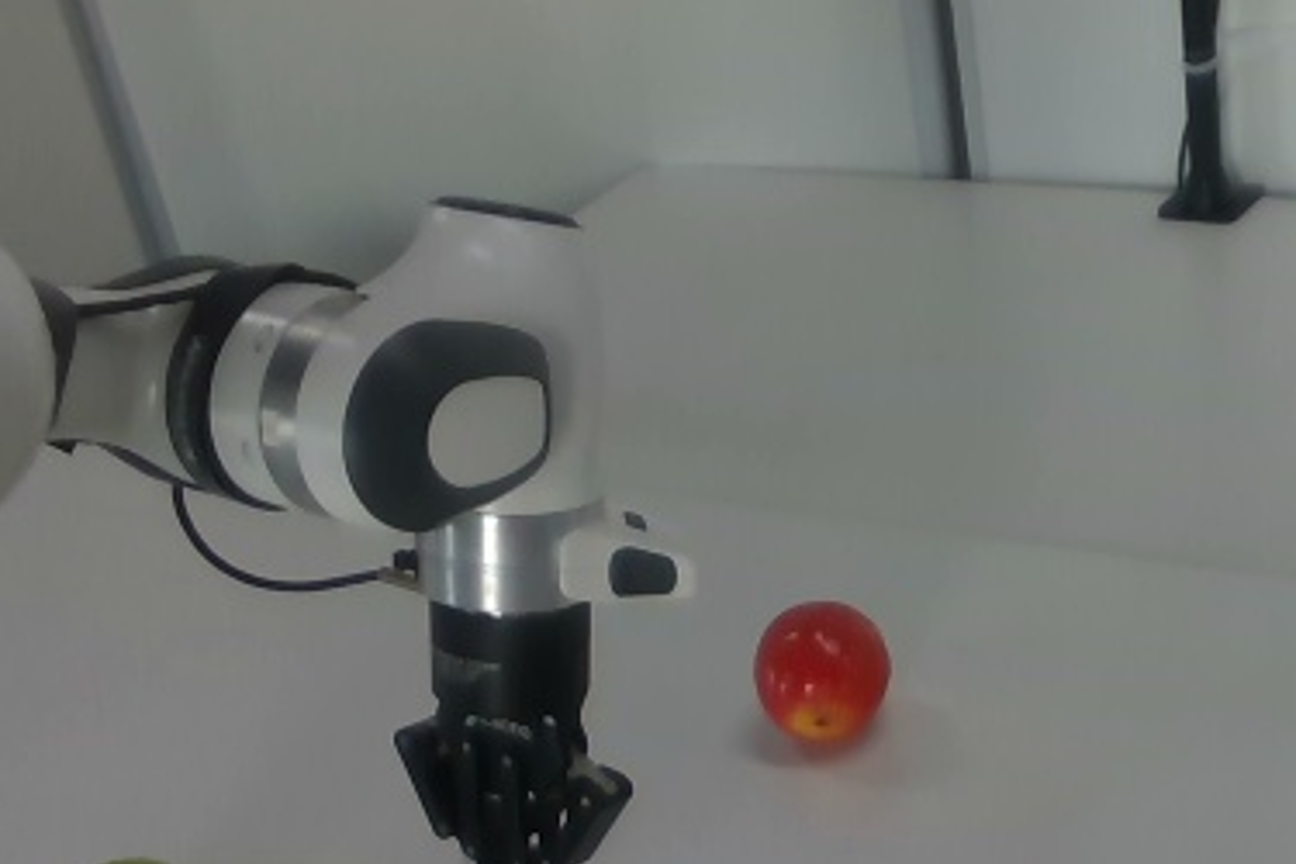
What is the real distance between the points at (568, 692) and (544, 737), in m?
0.025
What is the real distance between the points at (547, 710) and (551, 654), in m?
0.027
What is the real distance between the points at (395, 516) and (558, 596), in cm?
11.5
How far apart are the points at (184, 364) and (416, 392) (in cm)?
10.9
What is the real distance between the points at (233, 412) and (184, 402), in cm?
2.8
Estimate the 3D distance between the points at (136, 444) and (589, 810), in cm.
26.1
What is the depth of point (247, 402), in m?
0.857
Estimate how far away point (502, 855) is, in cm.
105.3
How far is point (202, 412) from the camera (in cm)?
87.0
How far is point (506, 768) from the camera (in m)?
1.002
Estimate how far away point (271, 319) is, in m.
0.865
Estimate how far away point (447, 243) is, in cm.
89.4
